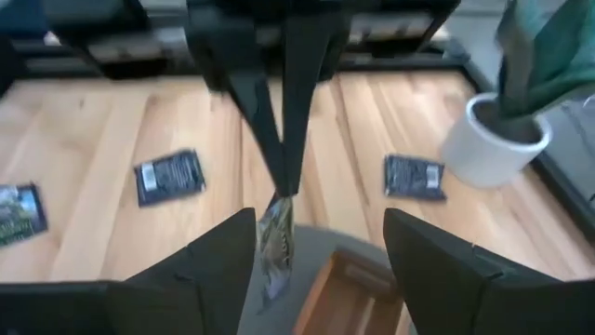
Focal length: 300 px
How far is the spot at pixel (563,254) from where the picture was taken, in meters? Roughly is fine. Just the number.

0.33

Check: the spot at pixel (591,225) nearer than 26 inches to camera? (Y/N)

Y.

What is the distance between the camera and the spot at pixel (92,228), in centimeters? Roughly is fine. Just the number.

31

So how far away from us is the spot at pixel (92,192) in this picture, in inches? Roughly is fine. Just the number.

13

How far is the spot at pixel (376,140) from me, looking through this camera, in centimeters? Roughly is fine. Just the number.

42

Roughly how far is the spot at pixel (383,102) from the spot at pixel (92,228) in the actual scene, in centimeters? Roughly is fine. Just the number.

42

